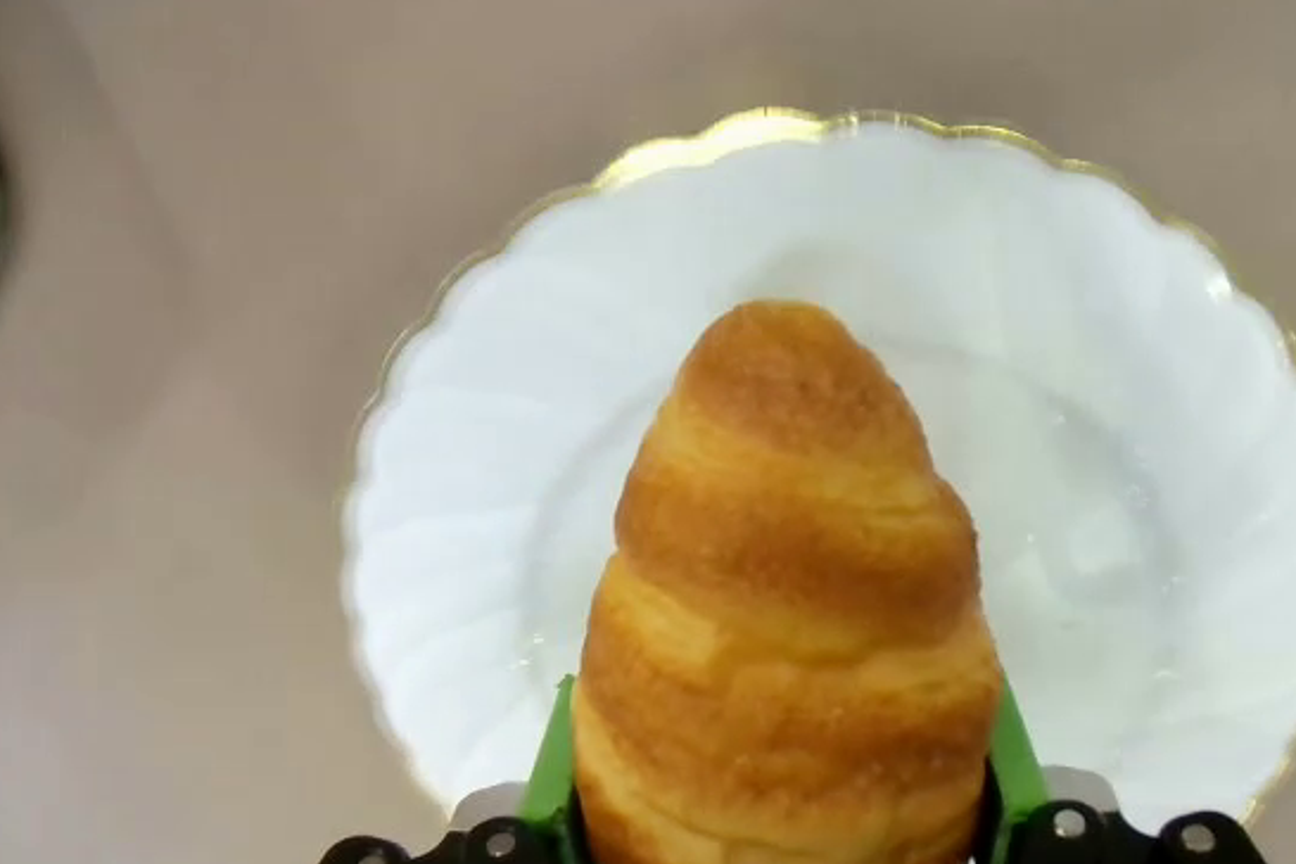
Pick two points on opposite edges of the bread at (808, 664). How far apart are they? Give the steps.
True size: about 5.4 cm
Endpoints: (590, 622), (998, 702)
Size in the image = sqrt((998 - 590)^2 + (702 - 622)^2) = 416 px
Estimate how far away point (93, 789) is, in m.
0.258
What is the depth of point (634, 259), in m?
0.143
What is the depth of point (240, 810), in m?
0.243
